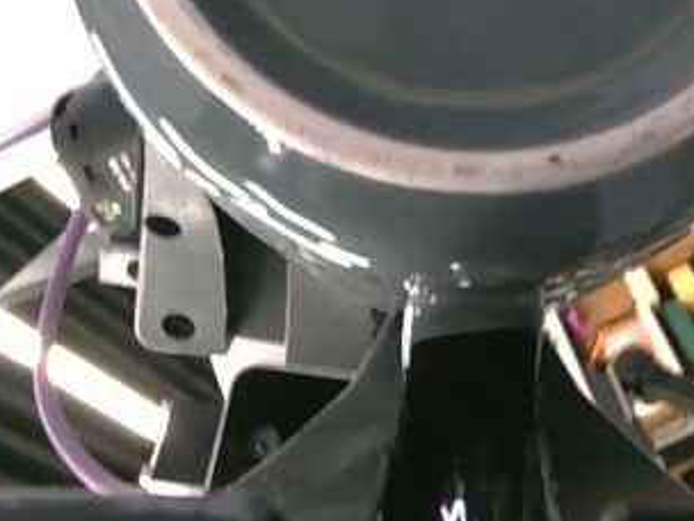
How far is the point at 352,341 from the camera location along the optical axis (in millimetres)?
214

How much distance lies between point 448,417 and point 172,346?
119 mm

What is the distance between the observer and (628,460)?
0.08 meters

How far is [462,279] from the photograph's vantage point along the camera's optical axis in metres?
0.09

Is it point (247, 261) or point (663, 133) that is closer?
point (663, 133)

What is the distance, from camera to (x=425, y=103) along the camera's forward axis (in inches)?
3.34

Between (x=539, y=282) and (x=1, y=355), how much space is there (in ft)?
8.07

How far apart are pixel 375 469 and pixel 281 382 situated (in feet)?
0.52

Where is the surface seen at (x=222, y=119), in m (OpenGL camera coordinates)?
(-0.011, 0.013, -0.084)

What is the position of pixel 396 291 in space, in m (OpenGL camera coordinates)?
(0.006, -0.003, -0.101)

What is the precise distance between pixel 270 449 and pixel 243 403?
0.16m

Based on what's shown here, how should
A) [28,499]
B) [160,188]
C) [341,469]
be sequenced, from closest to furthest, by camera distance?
1. [28,499]
2. [341,469]
3. [160,188]

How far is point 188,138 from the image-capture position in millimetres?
88

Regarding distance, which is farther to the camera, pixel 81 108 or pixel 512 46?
pixel 81 108

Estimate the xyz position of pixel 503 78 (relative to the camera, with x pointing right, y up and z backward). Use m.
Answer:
(0.015, 0.018, -0.084)

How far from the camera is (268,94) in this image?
0.273ft

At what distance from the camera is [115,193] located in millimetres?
285

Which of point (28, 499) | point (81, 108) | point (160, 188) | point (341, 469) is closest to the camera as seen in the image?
point (28, 499)

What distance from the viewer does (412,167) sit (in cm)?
8.2

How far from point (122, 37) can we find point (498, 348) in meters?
0.05

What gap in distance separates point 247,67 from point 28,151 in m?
0.87

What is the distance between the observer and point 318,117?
8.4cm

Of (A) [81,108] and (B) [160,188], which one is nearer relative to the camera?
(B) [160,188]
